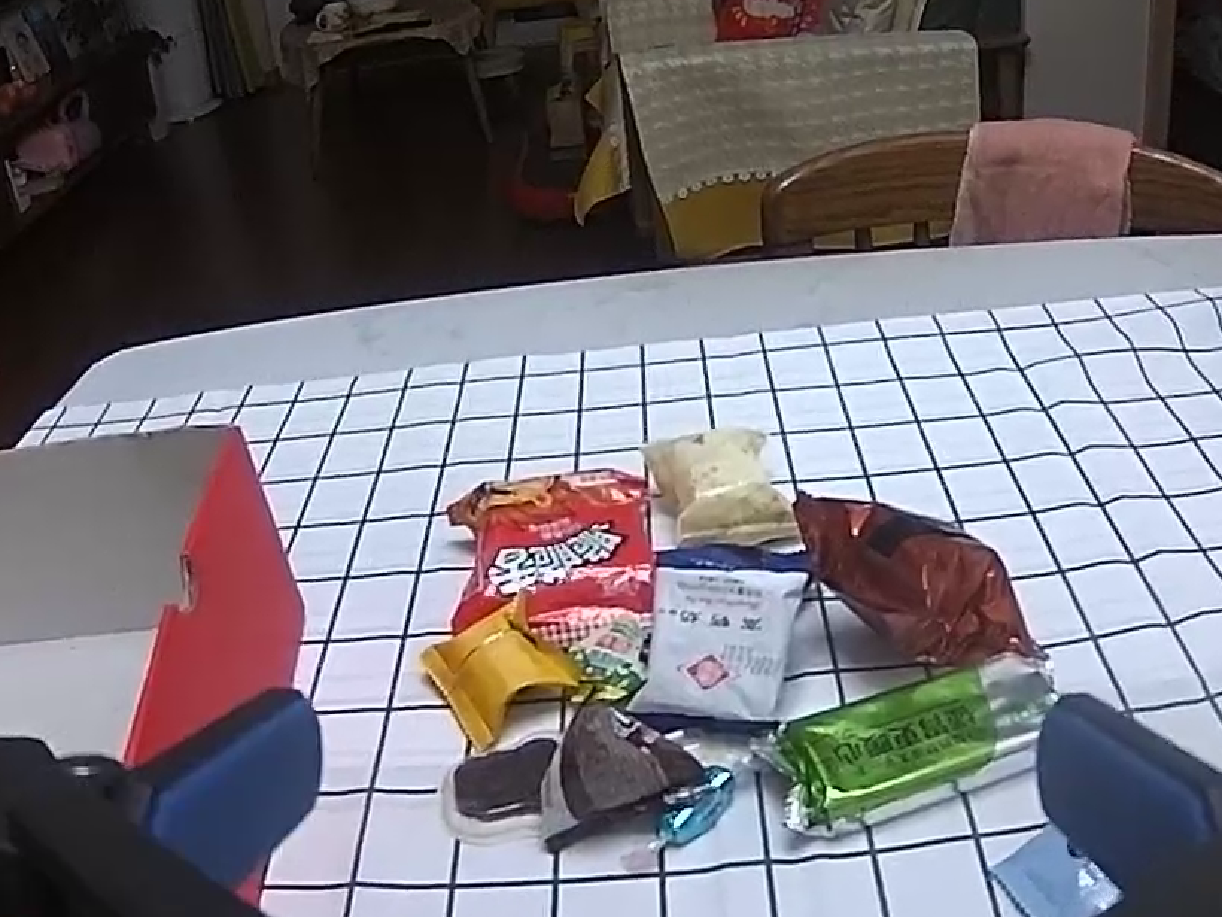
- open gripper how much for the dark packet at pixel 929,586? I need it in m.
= 0.051
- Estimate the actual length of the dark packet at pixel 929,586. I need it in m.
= 0.095
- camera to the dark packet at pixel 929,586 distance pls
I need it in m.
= 0.415
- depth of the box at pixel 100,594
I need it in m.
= 0.497
